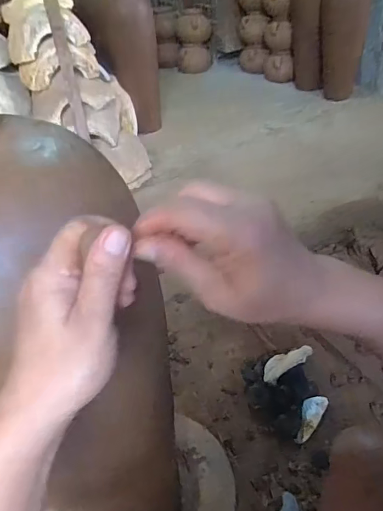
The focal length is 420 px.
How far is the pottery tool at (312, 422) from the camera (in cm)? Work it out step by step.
Edges: (321, 395), (297, 444)
True size parallel to the image plane: about 13.9 cm
Size in pixels = sqrt((321 - 297)^2 + (444 - 395)^2) = 55 px
Distance from the camera = focal length * true size / size in pixels = 420 * 13.9 / 55 = 106.1 cm
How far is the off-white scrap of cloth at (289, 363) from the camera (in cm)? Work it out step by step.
Edges: (263, 380), (310, 346)
True size parallel to the image plane: about 15.6 cm
Size in pixels = sqrt((310 - 263)^2 + (380 - 346)^2) = 58 px
Distance from the camera = focal length * true size / size in pixels = 420 * 15.6 / 58 = 113.0 cm
